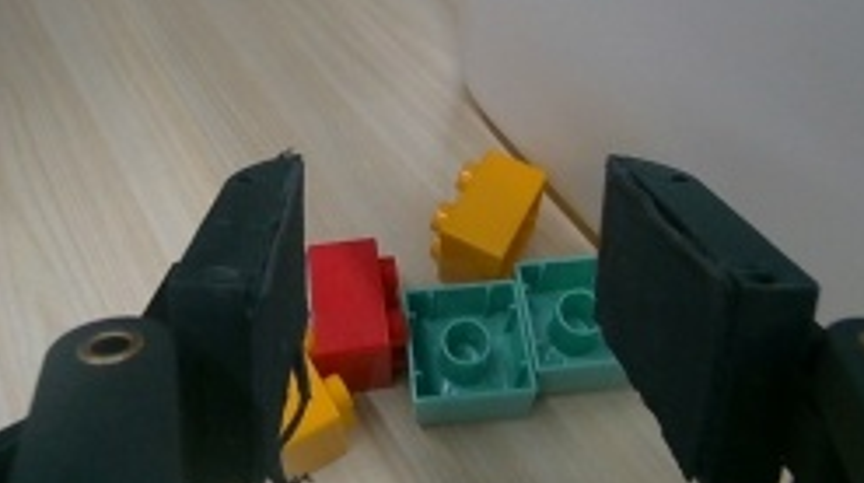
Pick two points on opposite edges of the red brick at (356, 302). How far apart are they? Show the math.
Real size ~ 4.1 cm
Opposite edges: (356, 239), (356, 390)
Size in the image = 390 - 239 = 151 px
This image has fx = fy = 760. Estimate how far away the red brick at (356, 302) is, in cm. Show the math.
Depth = focal length * real size / size in the image = 760 * 4.1 / 151 = 20.6 cm
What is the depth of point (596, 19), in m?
0.174
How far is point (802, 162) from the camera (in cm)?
14.0
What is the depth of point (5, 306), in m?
0.233
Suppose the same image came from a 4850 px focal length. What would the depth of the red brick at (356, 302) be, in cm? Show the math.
Depth = focal length * real size / size in the image = 4850 * 4.1 / 151 = 131.7 cm
